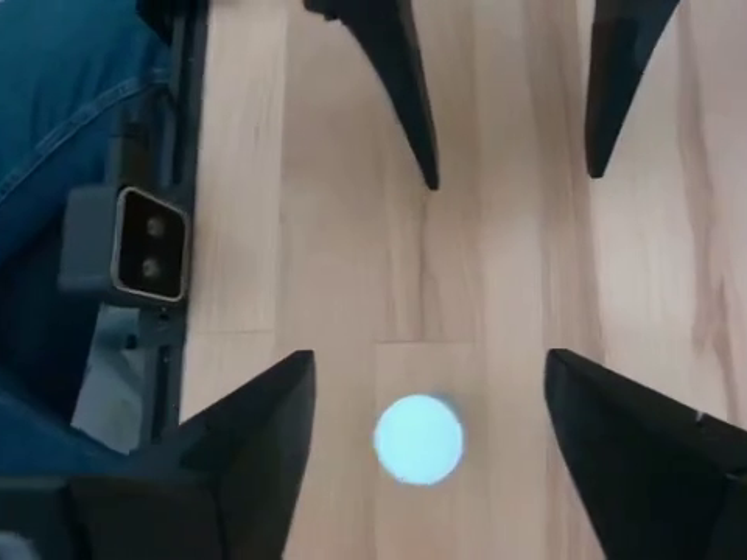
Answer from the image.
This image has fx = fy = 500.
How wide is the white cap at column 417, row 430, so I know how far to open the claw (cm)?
2.7 cm.
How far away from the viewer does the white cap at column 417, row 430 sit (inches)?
5.9 in.
